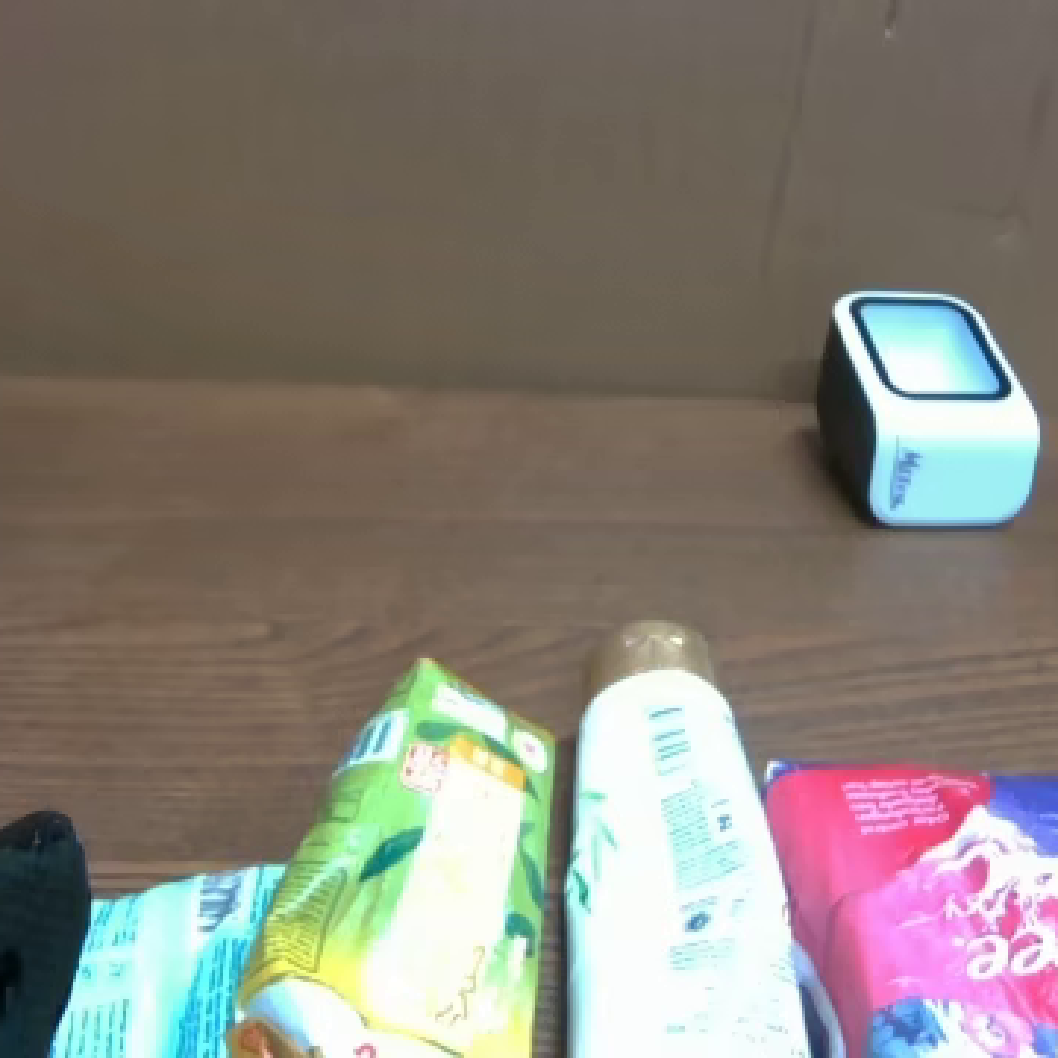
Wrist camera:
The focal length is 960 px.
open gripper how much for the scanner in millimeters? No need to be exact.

115

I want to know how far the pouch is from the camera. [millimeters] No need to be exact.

240

